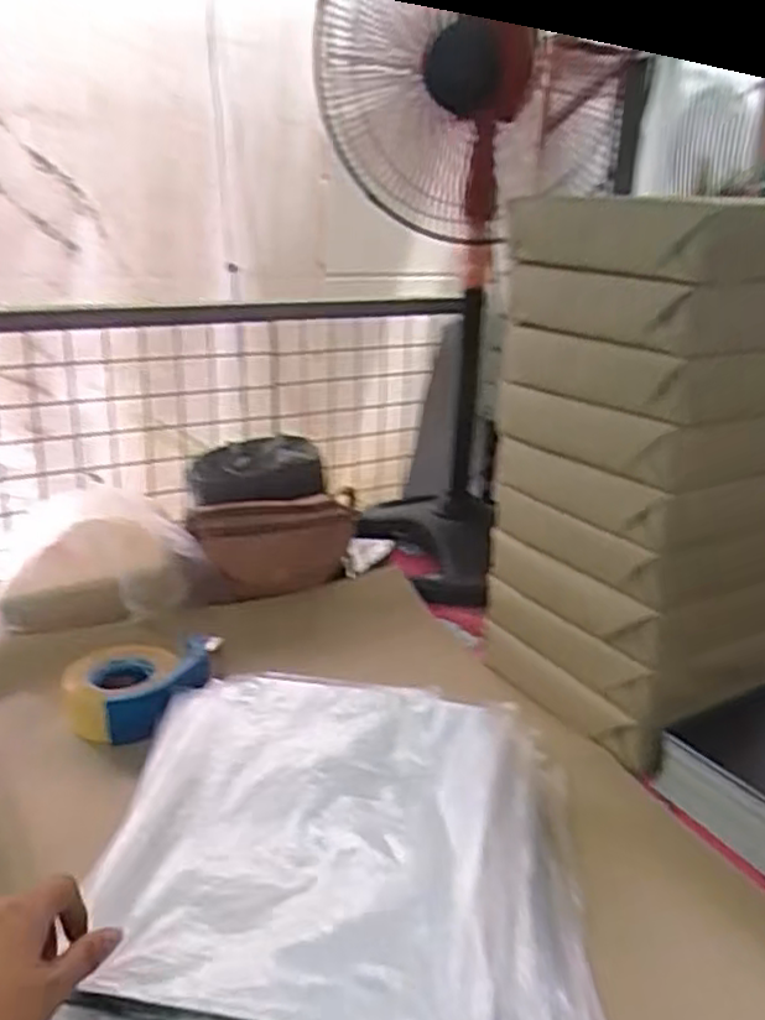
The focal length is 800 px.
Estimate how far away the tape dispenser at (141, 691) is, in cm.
90.4
